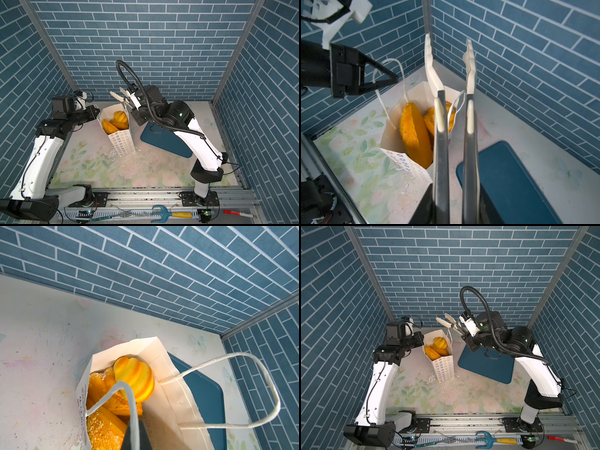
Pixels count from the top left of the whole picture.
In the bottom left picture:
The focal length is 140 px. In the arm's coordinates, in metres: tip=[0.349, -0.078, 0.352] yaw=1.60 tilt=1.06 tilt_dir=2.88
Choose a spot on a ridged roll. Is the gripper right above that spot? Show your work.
Ridged roll: at (135, 379)
Spot straight below the gripper: (89, 430)
Error right in the picture ≈ 0.051 m
Error up in the picture ≈ 0.063 m
Picture right, in the arm's axes = (cos(yaw), sin(yaw)) = (cos(1.60), sin(1.60)) = (-0.029, 1.000)
Picture up, in the arm's axes = (-sin(yaw), cos(yaw)) = (-1.000, -0.029)
Move = error right × picture right + error up × picture up = 0.051 × (-0.029, 1.000) + 0.063 × (-1.000, -0.029) = (-0.064, 0.049) m
Goal = tip + move = (0.349, -0.078) + (-0.064, 0.049) = (0.285, -0.029) m
Distance to move = √((-0.064)² + 0.049²) = 0.081 m
Lined up (within 0.02 m)? 0.081 ≥ 0.02, so no
